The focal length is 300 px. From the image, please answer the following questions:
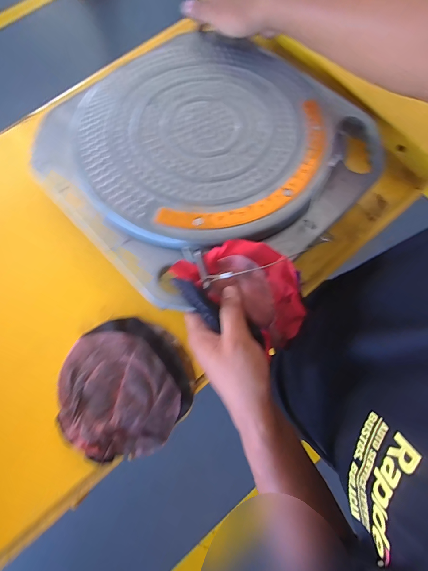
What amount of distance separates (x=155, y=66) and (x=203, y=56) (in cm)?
7.2

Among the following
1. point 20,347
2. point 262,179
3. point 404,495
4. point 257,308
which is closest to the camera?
point 404,495

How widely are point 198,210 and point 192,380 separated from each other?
0.209m

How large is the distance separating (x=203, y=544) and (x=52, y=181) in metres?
1.541

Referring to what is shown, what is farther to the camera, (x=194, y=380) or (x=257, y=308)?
(x=194, y=380)

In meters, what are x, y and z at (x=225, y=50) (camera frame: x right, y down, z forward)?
(0.017, -0.344, 0.442)

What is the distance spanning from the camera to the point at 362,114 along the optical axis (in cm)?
43.0

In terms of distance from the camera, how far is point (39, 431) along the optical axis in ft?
1.835

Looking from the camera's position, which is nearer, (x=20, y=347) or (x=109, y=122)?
(x=109, y=122)

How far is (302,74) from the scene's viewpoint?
1.411 feet

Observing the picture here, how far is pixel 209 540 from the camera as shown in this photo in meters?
1.294

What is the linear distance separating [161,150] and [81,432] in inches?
13.87

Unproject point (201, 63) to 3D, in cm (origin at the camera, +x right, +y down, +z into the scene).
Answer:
(-1.8, -31.7, 43.2)

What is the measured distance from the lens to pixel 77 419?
0.357m

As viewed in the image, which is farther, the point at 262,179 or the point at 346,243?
the point at 346,243

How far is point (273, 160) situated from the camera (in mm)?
371

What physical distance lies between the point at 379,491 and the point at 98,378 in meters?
0.310

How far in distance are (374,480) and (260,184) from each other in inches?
11.99

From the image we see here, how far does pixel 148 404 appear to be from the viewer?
36.3 cm

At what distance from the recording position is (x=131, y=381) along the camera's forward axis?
14.67 inches

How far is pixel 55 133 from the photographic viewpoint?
408 millimetres

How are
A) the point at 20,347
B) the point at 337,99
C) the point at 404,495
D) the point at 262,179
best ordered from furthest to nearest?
the point at 20,347 → the point at 337,99 → the point at 262,179 → the point at 404,495

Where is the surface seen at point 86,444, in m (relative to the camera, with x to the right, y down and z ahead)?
(-0.146, 0.181, 0.343)
